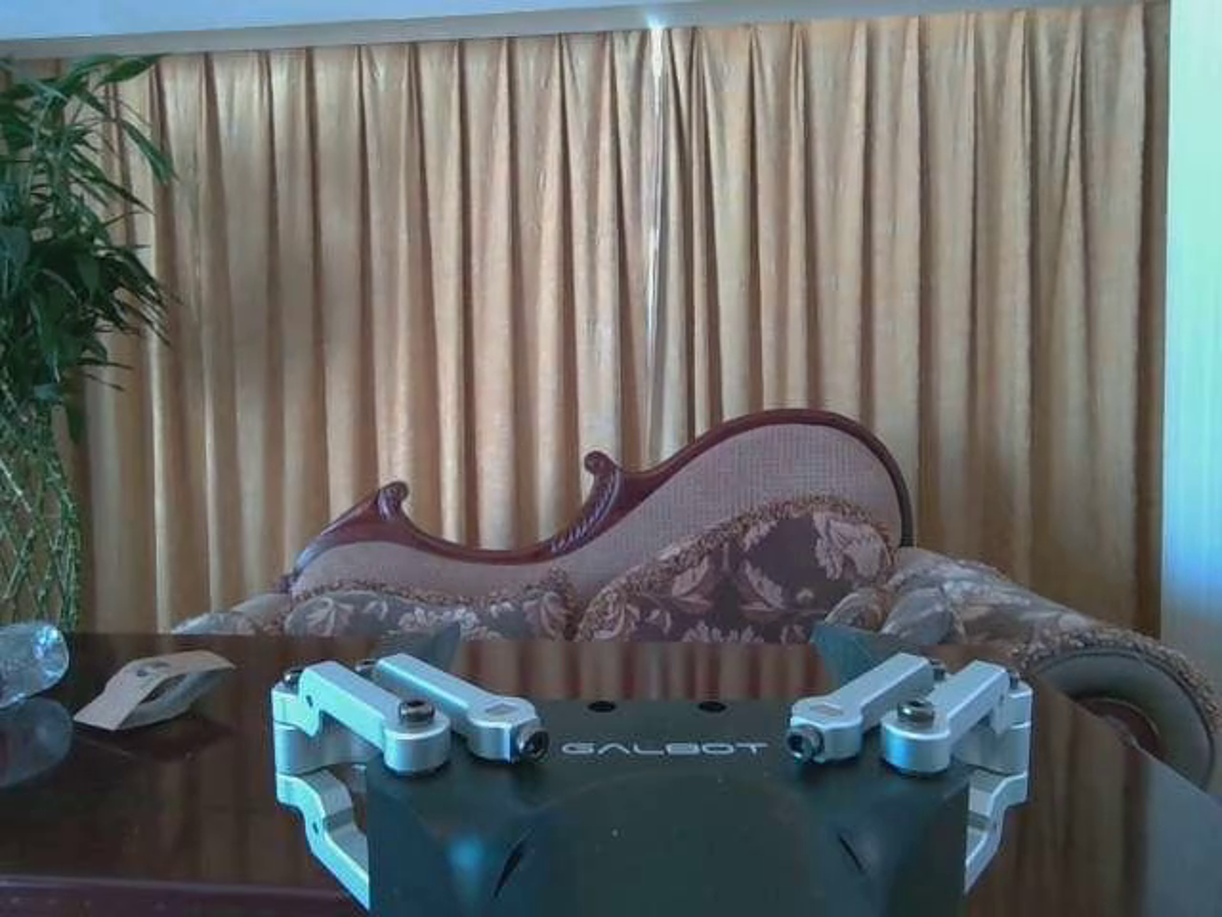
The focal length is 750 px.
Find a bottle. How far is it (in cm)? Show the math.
Pixel: (31, 644)
Endpoints: (34, 621), (34, 692)
Apparent size = 692 - 621 = 71 px
True size ≈ 6.2 cm
Distance from the camera = focal length * true size / apparent size = 750 * 6.2 / 71 = 65.5 cm
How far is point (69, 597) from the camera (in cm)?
206.0
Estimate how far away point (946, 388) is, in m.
2.48
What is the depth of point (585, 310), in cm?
252.0
